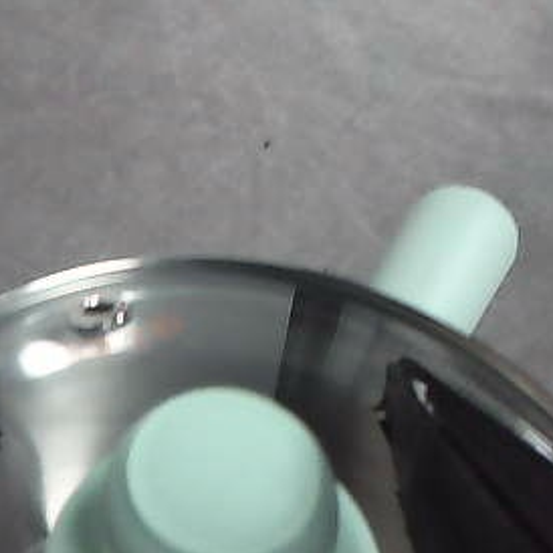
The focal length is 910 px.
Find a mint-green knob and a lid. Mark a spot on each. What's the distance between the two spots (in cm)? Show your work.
Mint-green knob: pixel (212, 539), depth ≈ 11.5 cm
Lid: pixel (91, 344), depth ≈ 19.8 cm
Difference across the image ≈ 2.6 cm
Depth difference = 19.8 − 11.5 = 8.3 cm
Straight-line distance = √(difference across the image² + depth difference²) = √(2.6² + 8.3²) = 8.7 cm
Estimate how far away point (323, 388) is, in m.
0.196
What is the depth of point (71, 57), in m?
0.533
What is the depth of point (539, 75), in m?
0.536
